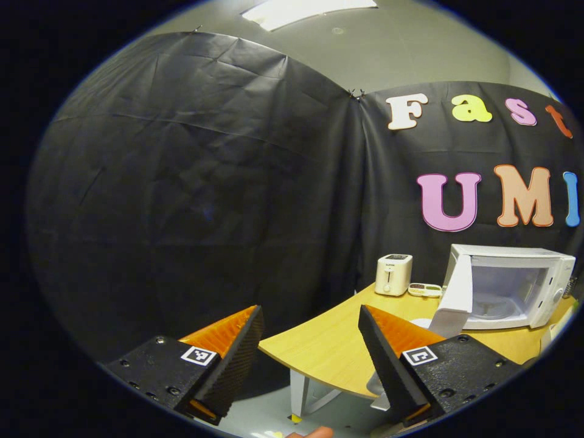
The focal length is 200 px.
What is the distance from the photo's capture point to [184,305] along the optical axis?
39.2 cm

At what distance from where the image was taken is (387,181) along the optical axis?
87.6cm

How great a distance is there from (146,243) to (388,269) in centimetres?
75.4

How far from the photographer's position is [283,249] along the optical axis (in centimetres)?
60.9

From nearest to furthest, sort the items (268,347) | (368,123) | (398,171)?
(268,347), (398,171), (368,123)

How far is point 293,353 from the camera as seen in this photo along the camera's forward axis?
28.6 cm

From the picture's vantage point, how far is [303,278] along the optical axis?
660mm

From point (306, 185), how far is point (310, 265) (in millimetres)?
330

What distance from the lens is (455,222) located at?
60.7 centimetres

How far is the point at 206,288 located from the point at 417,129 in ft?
3.802

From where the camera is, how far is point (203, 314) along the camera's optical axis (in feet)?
1.380

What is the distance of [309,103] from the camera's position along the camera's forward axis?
71.0cm

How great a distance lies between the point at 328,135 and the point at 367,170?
313 mm

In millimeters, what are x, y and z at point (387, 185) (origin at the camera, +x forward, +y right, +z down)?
(877, 472, -191)

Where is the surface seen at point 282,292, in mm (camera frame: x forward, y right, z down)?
(598, -35, 273)

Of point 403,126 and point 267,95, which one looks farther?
point 403,126

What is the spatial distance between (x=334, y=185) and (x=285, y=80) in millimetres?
558

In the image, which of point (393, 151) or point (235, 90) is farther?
point (393, 151)

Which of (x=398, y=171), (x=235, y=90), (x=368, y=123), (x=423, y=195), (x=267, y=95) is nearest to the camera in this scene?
(x=235, y=90)

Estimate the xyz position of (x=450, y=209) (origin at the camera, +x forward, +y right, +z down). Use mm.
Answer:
(628, 671, -50)

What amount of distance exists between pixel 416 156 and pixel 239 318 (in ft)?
3.269

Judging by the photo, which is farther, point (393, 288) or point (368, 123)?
point (368, 123)

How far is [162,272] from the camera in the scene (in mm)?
367
